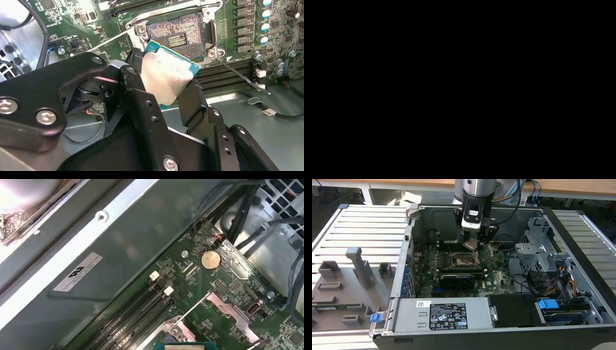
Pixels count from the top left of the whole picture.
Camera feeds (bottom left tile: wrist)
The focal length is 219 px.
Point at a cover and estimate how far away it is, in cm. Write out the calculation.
Pixel: (231, 315)
Opposite edges: (211, 292), (258, 339)
Apparent span = √((258 − 211)² + (339 − 292)²) = 66 px
True span ≈ 6.9 cm
Depth = focal length × true span / apparent span = 219 × 6.9 / 66 = 22.9 cm
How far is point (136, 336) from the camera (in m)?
0.23
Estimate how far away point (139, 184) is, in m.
0.09
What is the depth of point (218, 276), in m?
0.23
